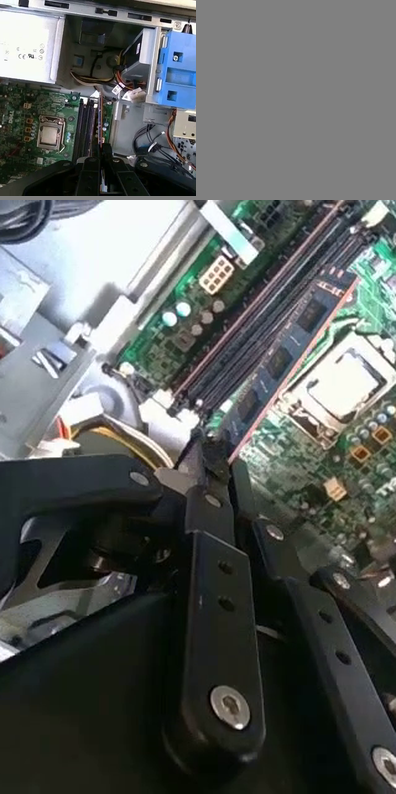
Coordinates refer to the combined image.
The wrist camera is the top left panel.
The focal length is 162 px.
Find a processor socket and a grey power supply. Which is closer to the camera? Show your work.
Processor socket: at (51, 136), depth ~ 32.5 cm
Grey power supply: at (6, 45), depth ~ 18.5 cm
Depths: 18.5 < 32.5
Closer to the camera: grey power supply
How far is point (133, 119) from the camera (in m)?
0.348
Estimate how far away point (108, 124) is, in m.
0.330
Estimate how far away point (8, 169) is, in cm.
30.2
